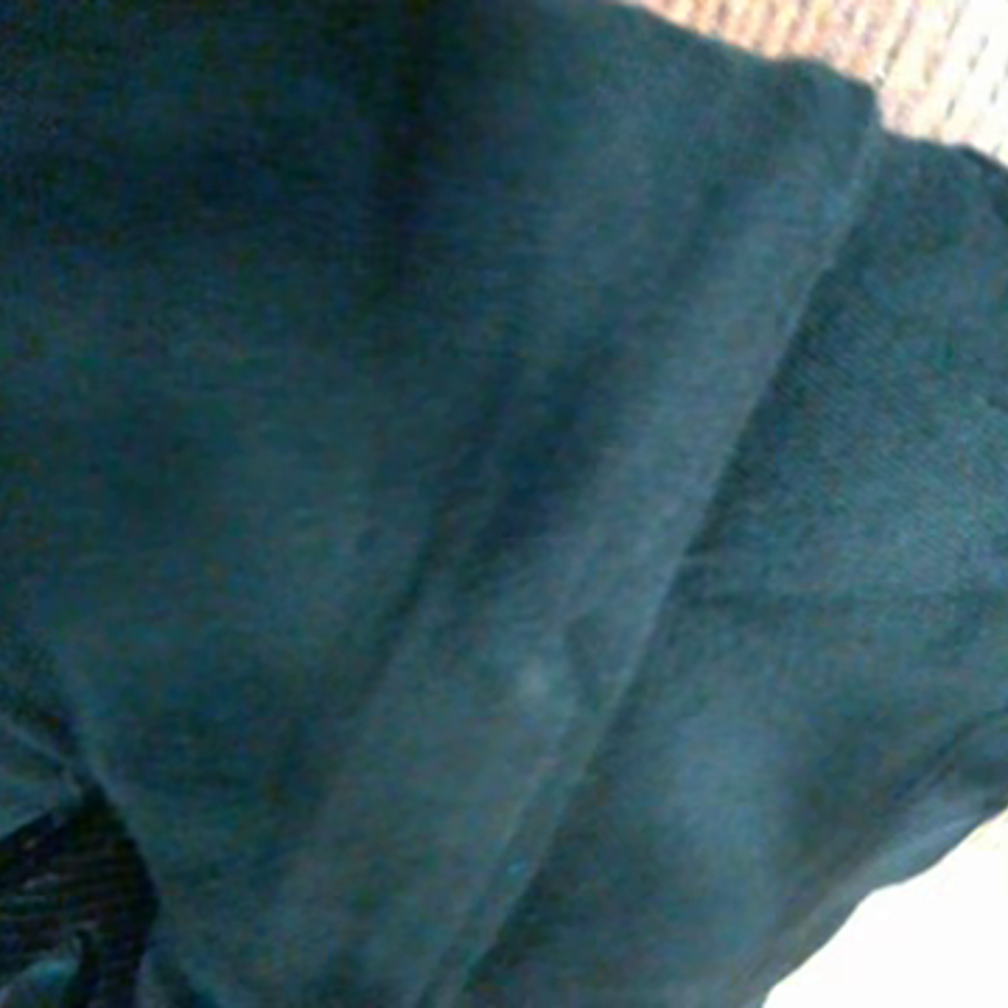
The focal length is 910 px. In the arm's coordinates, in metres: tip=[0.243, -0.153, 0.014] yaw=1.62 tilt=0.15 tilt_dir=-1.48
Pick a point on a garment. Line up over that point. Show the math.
Garment: pixel (463, 421)
Spot straight below the gripper: (586, 834)
Offset right in the picture ≈ -0.009 m
Offset up in the picture ≈ 0.048 m
Picture right, in the arm's axes = (cos(yaw), sin(yaw)) = (cos(1.62), sin(1.62)) = (-0.049, 0.999)
Picture up, in the arm's axes = (-sin(yaw), cos(yaw)) = (-0.999, -0.049)
Move = offset right × picture right + offset up × picture up = -0.009 × (-0.049, 0.999) + 0.048 × (-0.999, -0.049) = (-0.048, -0.011) m
New position = tip + move = (0.243, -0.153) + (-0.048, -0.011) = (0.195, -0.164) m
Distance to move = √((-0.048)² + (-0.011)²) = 0.049 m
Lined up before the move (within 0.02 m)? 0.049 ≥ 0.02, so no
